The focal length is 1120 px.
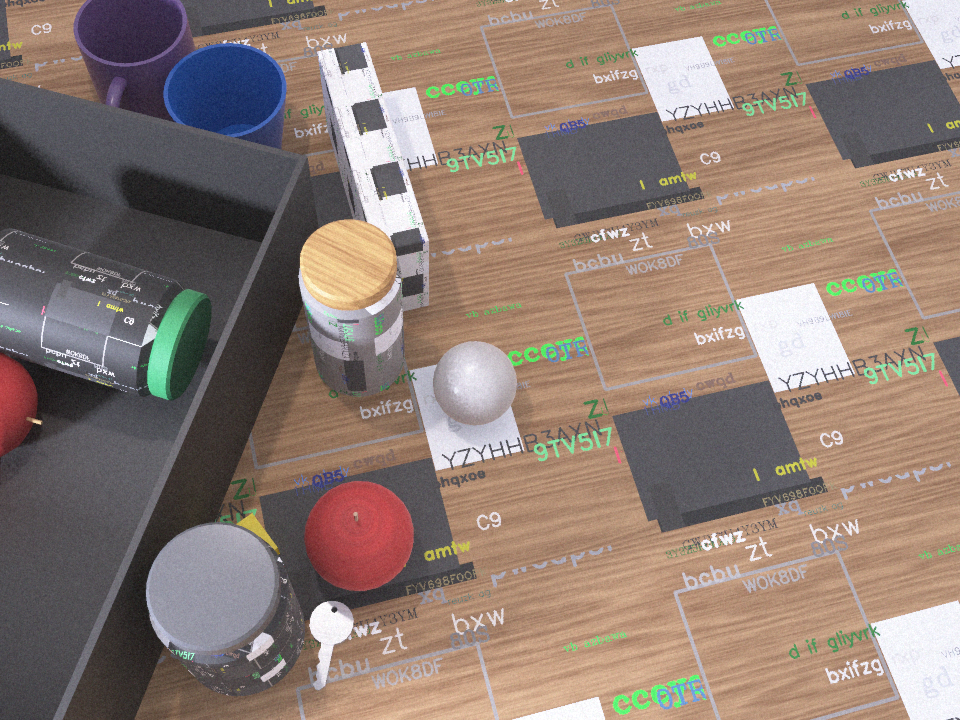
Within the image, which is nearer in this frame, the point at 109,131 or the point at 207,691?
the point at 207,691

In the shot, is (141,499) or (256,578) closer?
(256,578)

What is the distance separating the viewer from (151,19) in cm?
86.1

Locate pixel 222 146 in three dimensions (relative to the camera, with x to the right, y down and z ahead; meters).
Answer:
(-0.168, -0.139, 0.734)

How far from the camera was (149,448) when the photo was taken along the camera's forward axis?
0.76 m

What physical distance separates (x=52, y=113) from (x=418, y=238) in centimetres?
26.2

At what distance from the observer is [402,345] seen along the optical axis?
76.1 centimetres

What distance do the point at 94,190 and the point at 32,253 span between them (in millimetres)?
138

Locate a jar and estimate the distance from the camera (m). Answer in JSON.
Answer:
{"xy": [353, 306], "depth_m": 0.668}

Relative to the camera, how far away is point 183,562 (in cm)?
60.3

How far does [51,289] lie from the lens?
2.285 feet

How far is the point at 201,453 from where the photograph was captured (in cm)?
67.1

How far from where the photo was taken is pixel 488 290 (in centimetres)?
82.4

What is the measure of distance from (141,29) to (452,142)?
25.5cm

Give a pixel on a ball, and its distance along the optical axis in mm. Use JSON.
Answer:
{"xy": [474, 383], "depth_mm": 730}

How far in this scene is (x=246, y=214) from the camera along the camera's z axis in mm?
802

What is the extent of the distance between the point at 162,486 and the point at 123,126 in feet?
0.87

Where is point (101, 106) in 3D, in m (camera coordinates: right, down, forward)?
(-0.248, -0.166, 0.736)
